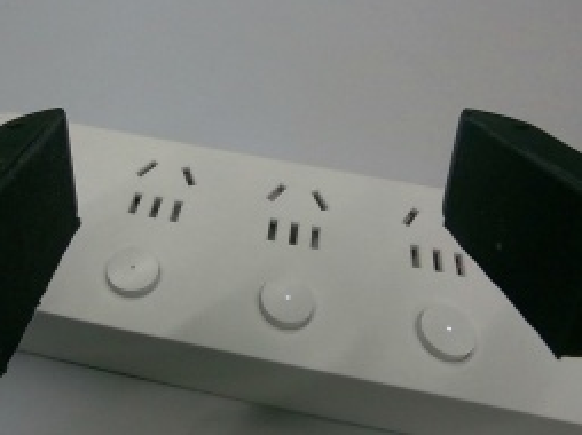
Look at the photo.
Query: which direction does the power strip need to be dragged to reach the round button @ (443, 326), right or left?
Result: right
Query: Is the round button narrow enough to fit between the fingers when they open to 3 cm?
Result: yes
